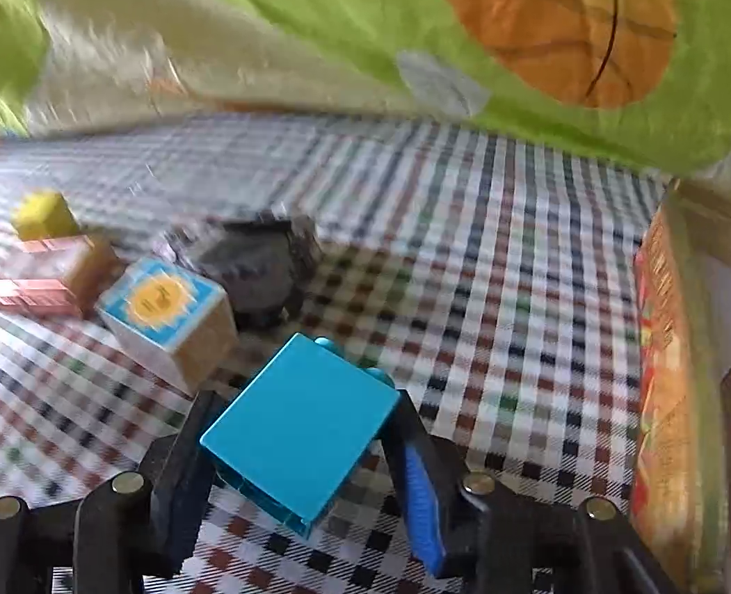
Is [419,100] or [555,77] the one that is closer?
[555,77]

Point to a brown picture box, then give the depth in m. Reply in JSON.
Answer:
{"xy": [52, 273], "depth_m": 0.161}

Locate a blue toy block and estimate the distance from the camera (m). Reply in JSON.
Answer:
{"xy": [302, 431], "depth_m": 0.089}

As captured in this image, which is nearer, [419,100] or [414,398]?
[414,398]

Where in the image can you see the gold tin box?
(671, 368)

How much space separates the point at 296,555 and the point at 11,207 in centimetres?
31.7

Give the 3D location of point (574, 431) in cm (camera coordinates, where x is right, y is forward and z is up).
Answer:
(7.8, 13.9, -4.9)

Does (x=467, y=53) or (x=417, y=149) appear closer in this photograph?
(x=467, y=53)

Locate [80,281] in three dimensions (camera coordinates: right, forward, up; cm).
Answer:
(-13.1, 16.7, 0.7)

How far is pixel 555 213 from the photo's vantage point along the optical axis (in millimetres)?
224

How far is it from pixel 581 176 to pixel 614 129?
0.041m

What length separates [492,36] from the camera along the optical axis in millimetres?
205

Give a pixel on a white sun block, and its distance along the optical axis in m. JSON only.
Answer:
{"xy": [170, 318], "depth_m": 0.132}

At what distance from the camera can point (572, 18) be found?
183 mm

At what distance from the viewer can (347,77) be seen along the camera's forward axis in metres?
0.275

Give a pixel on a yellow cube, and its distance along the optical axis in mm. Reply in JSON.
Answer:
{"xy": [45, 214], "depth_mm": 188}

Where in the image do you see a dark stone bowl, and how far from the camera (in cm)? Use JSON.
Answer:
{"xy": [261, 263], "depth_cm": 15.3}

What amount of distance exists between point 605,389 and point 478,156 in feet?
0.558

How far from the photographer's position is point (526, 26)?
0.195 metres

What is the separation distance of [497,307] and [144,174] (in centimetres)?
23.7

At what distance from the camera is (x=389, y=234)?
8.28 inches

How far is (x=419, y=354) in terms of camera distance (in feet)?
0.533

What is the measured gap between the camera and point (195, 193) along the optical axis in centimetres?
23.7
